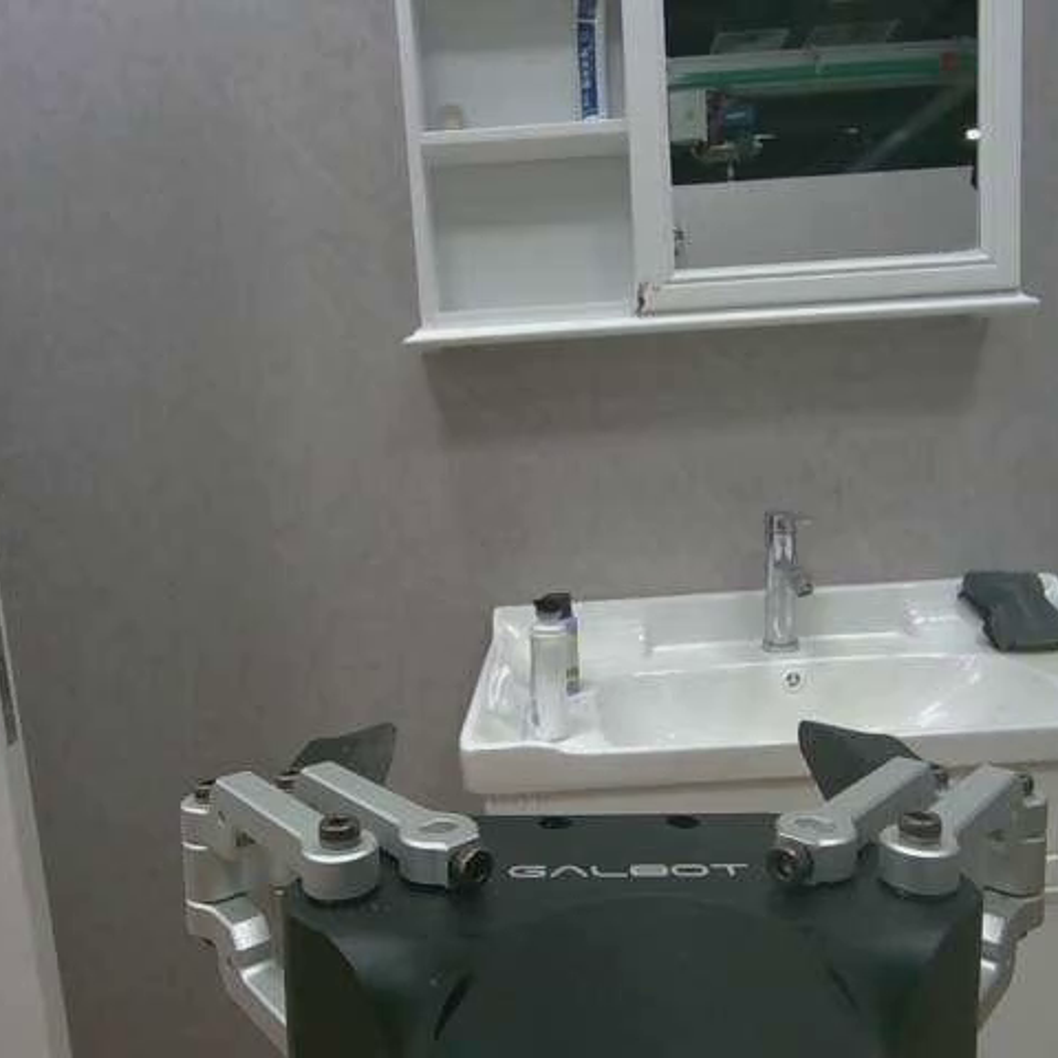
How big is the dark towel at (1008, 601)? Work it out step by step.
True size ≈ 13.7 cm
Endpoints: (986, 572), (1047, 651)
Apparent size = √((1047 − 986)² + (651 − 572)²) = 100 px
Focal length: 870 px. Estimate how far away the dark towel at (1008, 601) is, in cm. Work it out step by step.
Depth = focal length × true size ÷ apparent size = 870 × 13.7 ÷ 100 = 119.2 cm
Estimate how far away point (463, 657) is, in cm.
128.3
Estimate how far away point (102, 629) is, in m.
1.285
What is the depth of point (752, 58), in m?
1.075
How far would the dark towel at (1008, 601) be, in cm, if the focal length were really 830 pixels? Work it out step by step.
Depth = focal length × true size ÷ apparent size = 830 × 13.7 ÷ 100 = 113.7 cm
